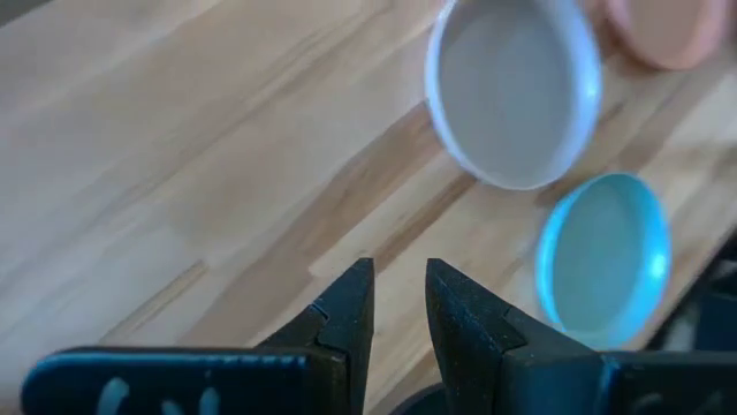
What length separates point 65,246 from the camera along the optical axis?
218 millimetres

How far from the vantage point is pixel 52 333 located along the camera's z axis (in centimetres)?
21.9

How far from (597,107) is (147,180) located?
0.391 m

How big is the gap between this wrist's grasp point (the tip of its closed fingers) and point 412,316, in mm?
223

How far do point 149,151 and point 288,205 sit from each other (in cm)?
9.4

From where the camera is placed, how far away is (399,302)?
31.3 cm

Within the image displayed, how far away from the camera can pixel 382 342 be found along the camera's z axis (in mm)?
309

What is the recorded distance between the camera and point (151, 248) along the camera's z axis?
0.775ft

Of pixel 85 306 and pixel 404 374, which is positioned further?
pixel 404 374

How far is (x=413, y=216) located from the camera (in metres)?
0.311

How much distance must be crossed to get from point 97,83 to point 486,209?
0.997ft

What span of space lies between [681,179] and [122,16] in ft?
1.947

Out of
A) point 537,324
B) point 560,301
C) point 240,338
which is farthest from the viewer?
point 560,301

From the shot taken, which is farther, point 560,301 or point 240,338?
point 560,301

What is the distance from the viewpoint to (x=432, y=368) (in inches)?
13.06

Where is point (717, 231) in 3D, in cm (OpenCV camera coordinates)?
(47.4, 2.8, 50.5)

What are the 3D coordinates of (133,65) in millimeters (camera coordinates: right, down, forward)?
(-145, -89, 224)

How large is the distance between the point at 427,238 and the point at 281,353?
0.288 metres

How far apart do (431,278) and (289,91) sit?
209mm

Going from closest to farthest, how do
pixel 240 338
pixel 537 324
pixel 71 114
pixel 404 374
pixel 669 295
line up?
pixel 537 324
pixel 71 114
pixel 240 338
pixel 404 374
pixel 669 295

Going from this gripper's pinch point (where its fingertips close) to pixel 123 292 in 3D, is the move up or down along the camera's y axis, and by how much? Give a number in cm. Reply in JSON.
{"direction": "down", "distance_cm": 3.2}

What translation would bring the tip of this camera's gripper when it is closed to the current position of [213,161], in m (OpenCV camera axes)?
(-0.115, -0.051, 0.137)

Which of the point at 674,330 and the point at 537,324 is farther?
the point at 674,330

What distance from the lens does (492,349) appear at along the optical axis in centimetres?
6.2

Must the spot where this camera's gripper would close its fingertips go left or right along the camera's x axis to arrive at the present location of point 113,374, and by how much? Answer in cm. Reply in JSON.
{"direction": "left", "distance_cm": 3.4}

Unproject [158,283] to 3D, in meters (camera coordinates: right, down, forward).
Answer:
(-0.138, 0.047, 0.239)

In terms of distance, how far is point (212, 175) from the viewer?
0.812ft
